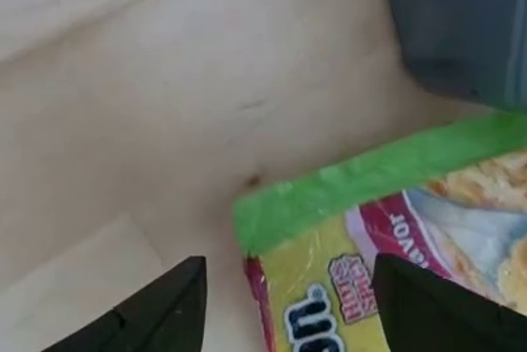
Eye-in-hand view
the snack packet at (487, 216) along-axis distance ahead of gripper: 2.0 cm
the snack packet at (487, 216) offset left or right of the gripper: 6.2 cm to the right
